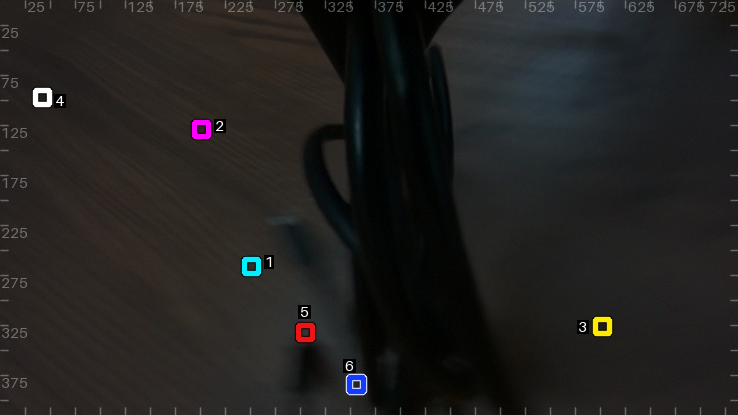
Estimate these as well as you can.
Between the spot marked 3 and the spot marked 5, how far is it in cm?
13.2
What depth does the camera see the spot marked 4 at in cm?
29.1
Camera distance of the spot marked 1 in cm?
20.3
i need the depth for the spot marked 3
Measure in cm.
15.3
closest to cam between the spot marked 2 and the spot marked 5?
spot marked 5
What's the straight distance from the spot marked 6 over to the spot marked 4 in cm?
32.4
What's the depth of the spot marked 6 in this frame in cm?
17.2
